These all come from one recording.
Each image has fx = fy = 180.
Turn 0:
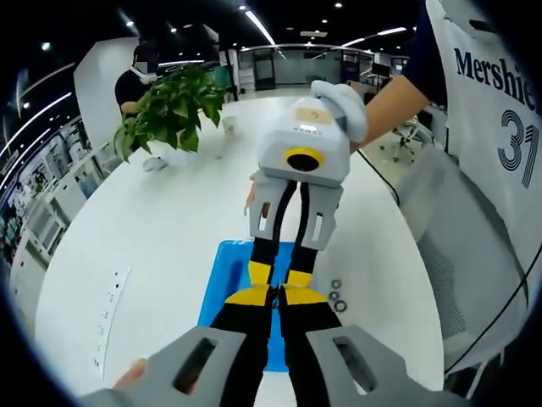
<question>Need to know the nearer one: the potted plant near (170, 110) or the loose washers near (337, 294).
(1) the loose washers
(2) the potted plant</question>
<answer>(1)</answer>
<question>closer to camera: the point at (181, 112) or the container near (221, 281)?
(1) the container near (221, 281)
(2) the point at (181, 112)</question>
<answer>(1)</answer>
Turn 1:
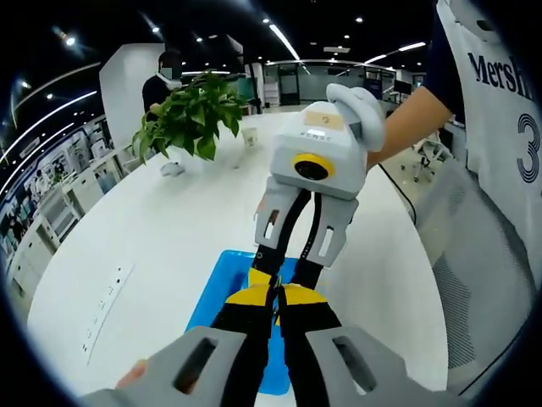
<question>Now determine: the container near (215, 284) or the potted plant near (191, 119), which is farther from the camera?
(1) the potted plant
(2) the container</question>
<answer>(1)</answer>
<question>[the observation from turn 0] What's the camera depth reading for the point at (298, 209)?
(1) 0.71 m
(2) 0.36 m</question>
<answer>(2)</answer>
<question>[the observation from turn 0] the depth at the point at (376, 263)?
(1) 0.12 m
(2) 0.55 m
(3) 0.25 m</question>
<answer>(3)</answer>
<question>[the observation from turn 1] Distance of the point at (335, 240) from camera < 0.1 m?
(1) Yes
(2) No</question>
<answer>(2)</answer>
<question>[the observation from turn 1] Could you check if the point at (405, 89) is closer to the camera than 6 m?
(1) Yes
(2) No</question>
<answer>(1)</answer>
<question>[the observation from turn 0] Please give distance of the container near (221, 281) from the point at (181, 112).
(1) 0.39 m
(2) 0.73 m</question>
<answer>(1)</answer>
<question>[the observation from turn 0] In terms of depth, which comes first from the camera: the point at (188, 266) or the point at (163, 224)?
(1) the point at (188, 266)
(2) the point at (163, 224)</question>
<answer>(1)</answer>
